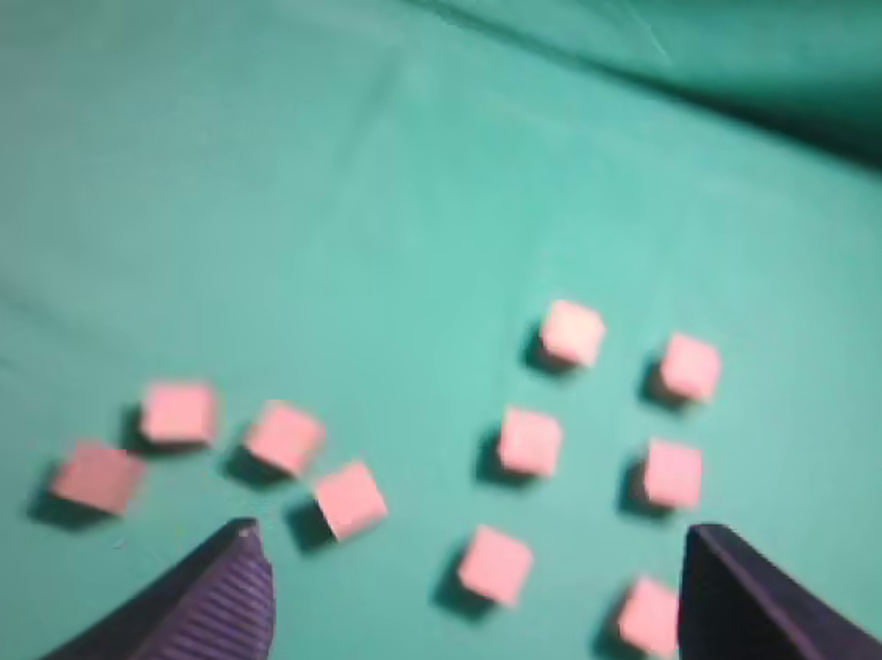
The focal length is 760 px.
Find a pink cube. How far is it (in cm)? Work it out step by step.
Position in the image: (495, 568)
Edges: (465, 553), (525, 579)
Apparent size = sqrt((525 - 465)^2 + (579 - 553)^2) = 65 px
True size: about 3.5 cm
Distance from the camera = focal length * true size / apparent size = 760 * 3.5 / 65 = 40.9 cm
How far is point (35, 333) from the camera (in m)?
0.46
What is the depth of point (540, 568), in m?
0.44
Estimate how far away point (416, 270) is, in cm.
50.3
